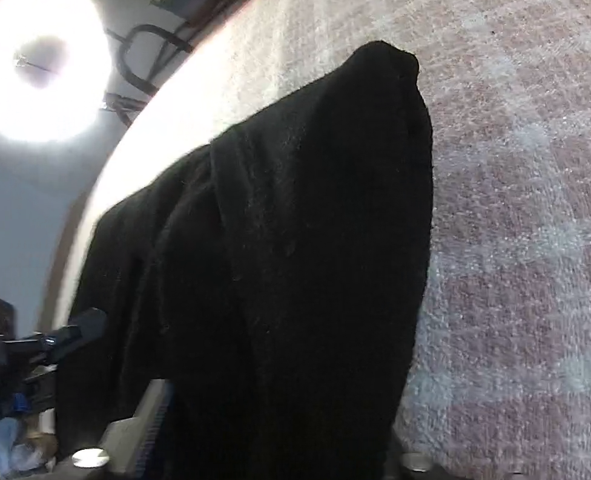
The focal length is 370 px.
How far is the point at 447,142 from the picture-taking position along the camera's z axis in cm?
15.4

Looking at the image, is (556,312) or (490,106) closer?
(556,312)

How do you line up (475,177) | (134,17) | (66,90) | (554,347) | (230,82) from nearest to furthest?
(554,347), (475,177), (230,82), (66,90), (134,17)

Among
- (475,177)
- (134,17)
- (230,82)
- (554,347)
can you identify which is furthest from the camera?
(134,17)

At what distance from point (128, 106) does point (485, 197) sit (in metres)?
0.750

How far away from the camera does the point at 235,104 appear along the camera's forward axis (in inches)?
12.68

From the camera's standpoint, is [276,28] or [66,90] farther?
[66,90]

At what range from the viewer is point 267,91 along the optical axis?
0.288 metres

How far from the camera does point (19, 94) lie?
21.93 inches

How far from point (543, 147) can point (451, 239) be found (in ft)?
0.178

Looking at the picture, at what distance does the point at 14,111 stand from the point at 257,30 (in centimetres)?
55.4

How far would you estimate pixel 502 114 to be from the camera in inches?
5.36

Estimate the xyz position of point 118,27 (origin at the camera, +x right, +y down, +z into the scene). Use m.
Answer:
(-0.534, -0.714, 0.976)

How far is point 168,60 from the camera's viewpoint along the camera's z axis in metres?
1.051

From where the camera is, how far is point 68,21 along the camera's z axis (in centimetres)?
52.2

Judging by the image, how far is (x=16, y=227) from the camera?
2030mm

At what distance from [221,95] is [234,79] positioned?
0.021 meters

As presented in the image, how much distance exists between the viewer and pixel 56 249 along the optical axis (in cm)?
224.7

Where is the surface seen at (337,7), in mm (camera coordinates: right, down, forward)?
(40, -191, 263)

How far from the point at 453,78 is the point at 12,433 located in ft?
1.100

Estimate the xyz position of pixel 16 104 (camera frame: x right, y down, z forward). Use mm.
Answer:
(-538, -298, 564)

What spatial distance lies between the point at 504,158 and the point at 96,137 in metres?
2.234

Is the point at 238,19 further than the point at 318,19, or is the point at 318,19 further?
the point at 238,19
